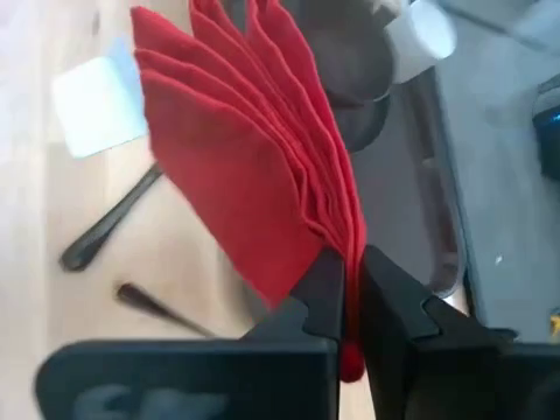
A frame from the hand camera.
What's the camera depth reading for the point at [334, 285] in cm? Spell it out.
Eight centimetres.
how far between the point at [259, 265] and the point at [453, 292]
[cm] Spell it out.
Forty-six centimetres.
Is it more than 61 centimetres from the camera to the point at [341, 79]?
No.
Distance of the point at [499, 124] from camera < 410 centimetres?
Yes.
